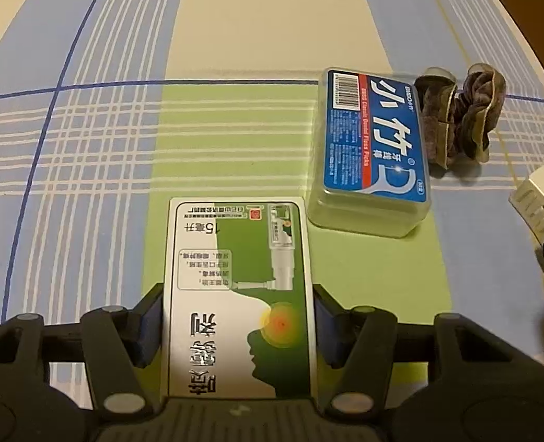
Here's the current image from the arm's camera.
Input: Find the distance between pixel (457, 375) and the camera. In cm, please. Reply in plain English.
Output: Pixel (457, 375) has a depth from the camera of 6.7cm.
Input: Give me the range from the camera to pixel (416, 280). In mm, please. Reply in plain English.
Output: Pixel (416, 280) has a depth from the camera of 180mm.
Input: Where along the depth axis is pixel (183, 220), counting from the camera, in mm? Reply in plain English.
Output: The depth of pixel (183, 220) is 147mm.
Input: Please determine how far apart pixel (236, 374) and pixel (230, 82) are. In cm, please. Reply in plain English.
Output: The segment joining pixel (236, 374) and pixel (230, 82) has a length of 16.6cm.
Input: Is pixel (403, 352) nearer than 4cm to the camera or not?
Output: No
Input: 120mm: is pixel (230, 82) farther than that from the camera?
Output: Yes
